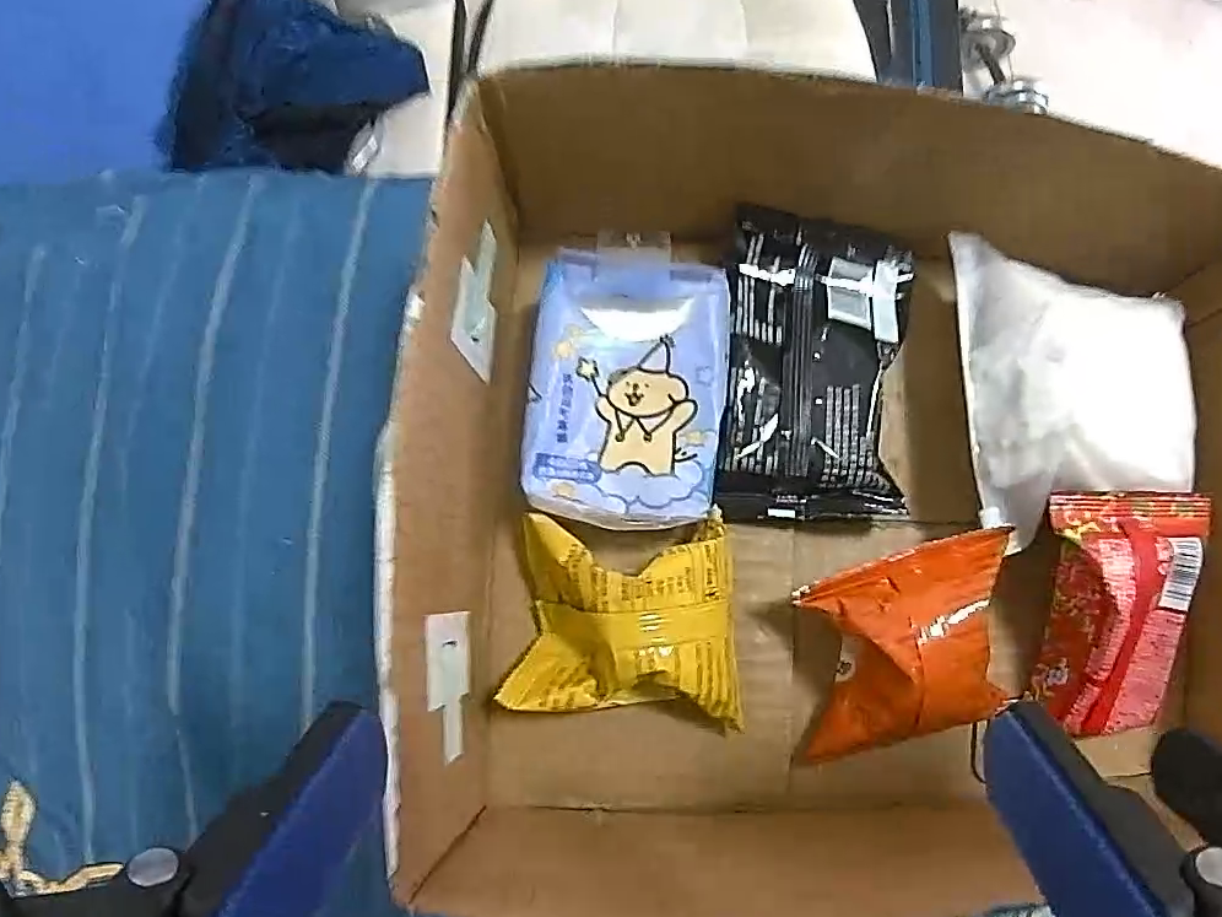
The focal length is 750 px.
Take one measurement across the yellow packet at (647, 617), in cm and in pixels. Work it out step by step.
Real size ≈ 7.5 cm
Endpoints: (530, 608), (734, 625)
Size in pixels = sqrt((734 - 530)^2 + (625 - 608)^2) = 205 px
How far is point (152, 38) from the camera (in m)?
0.488
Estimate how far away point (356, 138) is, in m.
0.623
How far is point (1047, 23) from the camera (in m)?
1.219
